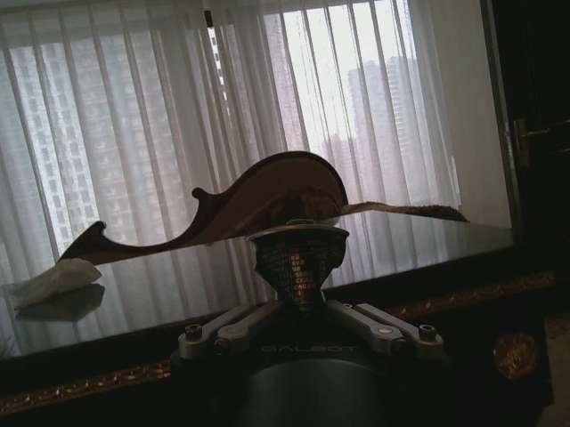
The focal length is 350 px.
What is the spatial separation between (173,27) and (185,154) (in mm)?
885

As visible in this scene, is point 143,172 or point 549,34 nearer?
point 549,34

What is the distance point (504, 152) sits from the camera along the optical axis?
1744 mm

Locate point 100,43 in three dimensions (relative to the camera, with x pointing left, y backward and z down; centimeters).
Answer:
(122.6, -233.7, -116.7)

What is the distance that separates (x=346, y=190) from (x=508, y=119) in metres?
1.152

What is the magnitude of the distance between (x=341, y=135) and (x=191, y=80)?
115.1cm

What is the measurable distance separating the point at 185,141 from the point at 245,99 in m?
0.527

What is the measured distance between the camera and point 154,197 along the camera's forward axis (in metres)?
2.428

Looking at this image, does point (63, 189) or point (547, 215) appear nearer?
point (547, 215)

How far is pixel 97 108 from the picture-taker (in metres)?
2.352

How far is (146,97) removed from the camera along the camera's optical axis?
2.394 m

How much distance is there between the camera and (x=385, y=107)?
2.623 metres

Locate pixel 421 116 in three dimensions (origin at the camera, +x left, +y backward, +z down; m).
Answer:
(-1.085, -2.677, -0.766)

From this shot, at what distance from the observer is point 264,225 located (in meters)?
1.645

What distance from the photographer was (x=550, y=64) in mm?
1624

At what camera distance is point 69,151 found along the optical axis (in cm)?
233.8

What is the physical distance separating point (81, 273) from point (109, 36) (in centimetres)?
244.8

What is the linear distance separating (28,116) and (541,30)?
9.786 ft

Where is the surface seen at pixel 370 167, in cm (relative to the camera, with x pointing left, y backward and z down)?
(-67.0, -262.5, -35.8)

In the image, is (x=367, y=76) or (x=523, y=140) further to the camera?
(x=367, y=76)

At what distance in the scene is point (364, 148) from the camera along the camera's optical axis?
8.575 feet
